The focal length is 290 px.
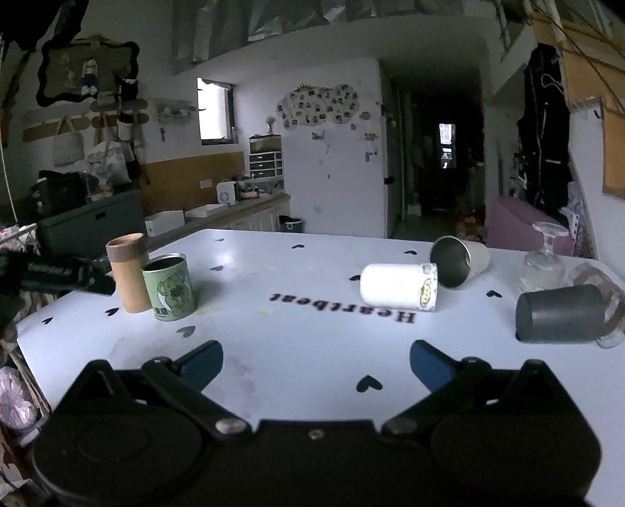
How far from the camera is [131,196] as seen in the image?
1570mm

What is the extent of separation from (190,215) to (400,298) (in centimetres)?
225.4

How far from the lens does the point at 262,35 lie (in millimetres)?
1579

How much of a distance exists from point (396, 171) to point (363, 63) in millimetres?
1289

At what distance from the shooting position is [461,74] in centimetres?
236.0

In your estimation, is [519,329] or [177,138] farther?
[177,138]

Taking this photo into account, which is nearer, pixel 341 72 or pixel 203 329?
pixel 203 329

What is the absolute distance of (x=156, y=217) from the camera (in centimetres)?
184.2

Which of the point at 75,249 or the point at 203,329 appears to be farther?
the point at 75,249

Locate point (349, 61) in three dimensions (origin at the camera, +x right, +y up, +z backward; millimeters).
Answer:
(284, 2062, -2312)

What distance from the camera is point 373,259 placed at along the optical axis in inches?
21.71

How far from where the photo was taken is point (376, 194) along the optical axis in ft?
9.045

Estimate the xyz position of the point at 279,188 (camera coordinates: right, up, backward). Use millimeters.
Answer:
(-441, 888, -3046)

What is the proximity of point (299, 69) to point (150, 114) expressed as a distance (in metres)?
1.586

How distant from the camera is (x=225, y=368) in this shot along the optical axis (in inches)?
11.18

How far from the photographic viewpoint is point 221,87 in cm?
270.9

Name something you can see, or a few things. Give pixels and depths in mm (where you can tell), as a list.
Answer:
- tabletop (313, 273): 509 mm
- stemmed glass (545, 257)
- dark grey cup (559, 320): 237 mm
- white cup (399, 287): 352 mm
- steel cup (459, 261): 393 mm

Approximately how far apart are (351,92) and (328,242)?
8.077 feet
